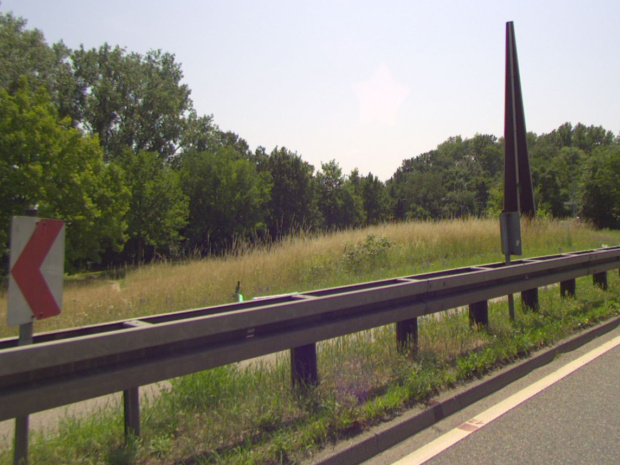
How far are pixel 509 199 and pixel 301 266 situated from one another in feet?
70.3

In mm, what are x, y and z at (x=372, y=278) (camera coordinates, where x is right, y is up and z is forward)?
(1374, -964, 11777)

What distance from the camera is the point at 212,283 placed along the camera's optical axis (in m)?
11.2

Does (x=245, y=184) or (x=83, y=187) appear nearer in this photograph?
(x=83, y=187)

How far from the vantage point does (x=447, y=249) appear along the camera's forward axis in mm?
16920

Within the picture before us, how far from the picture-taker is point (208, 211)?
6055 centimetres

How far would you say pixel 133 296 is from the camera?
10.1 metres

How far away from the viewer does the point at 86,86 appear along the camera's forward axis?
72829 mm

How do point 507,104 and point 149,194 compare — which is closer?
point 507,104

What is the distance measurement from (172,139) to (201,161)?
45.0 ft

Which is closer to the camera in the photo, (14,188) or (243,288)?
(243,288)

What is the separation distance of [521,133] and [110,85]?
5888 centimetres

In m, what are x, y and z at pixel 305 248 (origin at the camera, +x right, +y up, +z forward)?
(-0.11, -0.41, 14.50)

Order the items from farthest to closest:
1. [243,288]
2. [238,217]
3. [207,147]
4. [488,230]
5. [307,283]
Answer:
[207,147] > [238,217] > [488,230] > [307,283] > [243,288]

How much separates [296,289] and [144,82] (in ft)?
222

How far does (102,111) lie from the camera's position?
7254 centimetres

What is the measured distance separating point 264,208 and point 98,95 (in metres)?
25.9

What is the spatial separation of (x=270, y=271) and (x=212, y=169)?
48798 millimetres

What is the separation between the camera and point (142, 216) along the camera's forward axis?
54.5m

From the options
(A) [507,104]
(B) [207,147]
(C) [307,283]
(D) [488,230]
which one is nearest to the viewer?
(C) [307,283]

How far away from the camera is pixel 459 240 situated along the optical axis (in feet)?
58.2

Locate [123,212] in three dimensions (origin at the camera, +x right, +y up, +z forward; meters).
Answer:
(-17.55, 1.87, 51.39)

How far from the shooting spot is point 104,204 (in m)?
41.5
